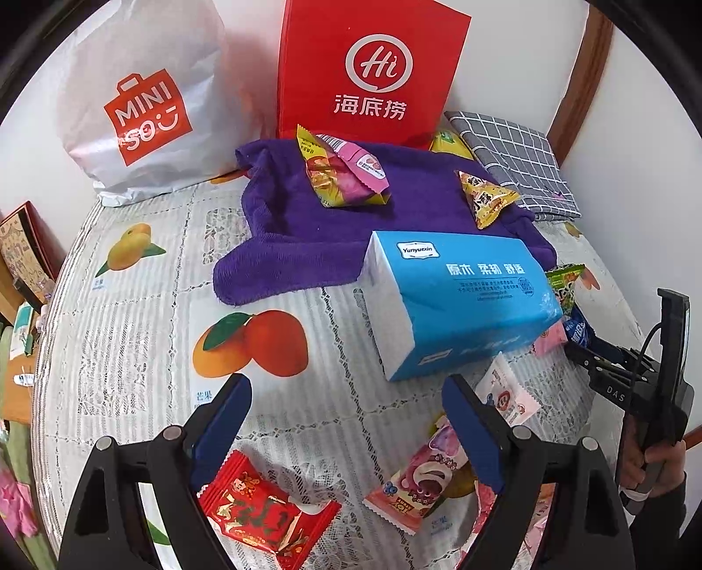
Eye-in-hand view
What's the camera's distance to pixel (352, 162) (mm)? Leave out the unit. 209
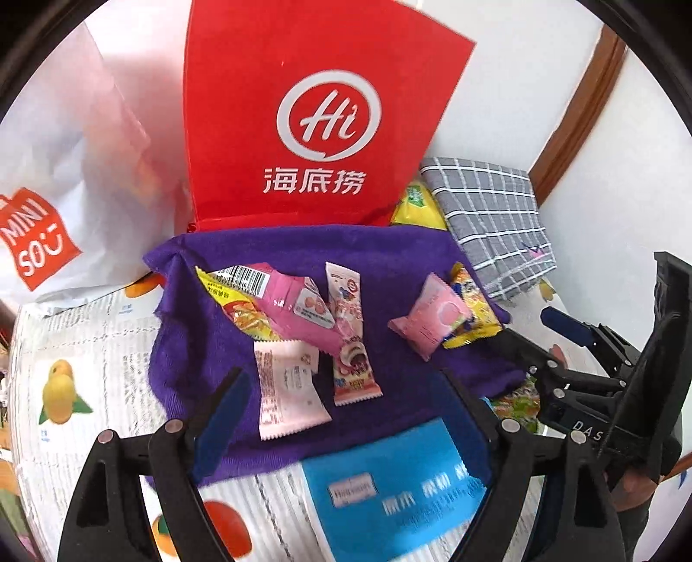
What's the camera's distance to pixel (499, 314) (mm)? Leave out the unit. 265
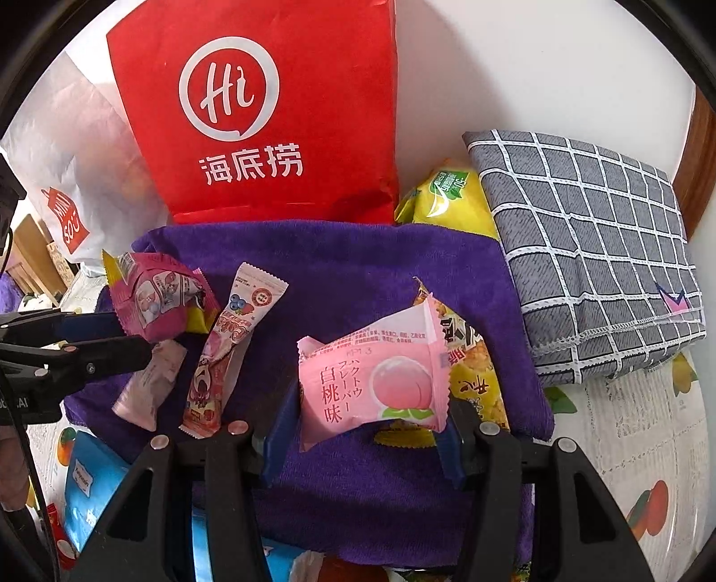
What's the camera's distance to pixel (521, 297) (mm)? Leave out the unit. 158
